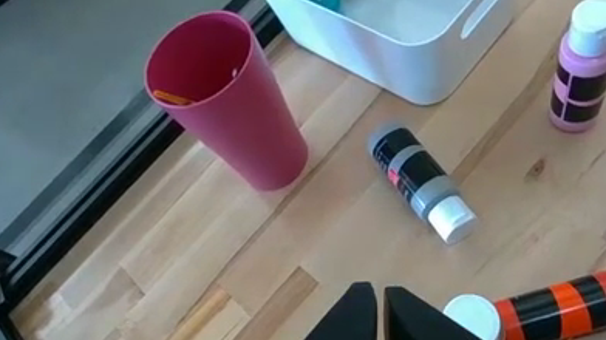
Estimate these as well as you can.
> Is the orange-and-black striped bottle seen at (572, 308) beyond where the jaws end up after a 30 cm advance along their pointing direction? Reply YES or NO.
NO
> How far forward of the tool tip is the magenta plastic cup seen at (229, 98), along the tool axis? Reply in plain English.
Still 21.4 cm.
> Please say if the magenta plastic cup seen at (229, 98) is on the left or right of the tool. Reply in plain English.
Should be left.
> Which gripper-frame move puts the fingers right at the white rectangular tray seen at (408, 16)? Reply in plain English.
5.7 cm to the right, 7.3 cm up and 38.4 cm forward in the hand's frame.
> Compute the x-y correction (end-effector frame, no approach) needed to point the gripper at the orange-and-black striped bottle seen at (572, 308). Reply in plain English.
Just 12.6 cm to the right and 8.9 cm down.
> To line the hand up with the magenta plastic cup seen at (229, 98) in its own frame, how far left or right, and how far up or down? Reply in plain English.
The alignment correction needed for the magenta plastic cup seen at (229, 98) in the end effector's frame is 7.3 cm to the left and 2.0 cm up.
